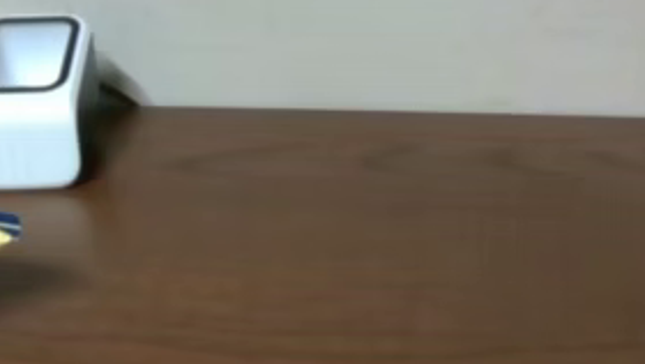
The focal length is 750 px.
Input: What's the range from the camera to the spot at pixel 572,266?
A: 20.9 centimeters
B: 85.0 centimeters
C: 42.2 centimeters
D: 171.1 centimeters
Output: C
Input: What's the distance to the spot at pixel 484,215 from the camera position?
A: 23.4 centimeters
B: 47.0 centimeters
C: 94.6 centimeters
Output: B
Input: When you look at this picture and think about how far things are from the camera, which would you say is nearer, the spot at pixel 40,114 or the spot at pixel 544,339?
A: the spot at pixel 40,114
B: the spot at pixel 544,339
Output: B
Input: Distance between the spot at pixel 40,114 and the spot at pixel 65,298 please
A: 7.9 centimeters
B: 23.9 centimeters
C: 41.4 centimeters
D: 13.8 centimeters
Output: D
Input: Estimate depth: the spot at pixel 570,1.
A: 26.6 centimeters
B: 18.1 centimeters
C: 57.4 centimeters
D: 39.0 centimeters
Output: C
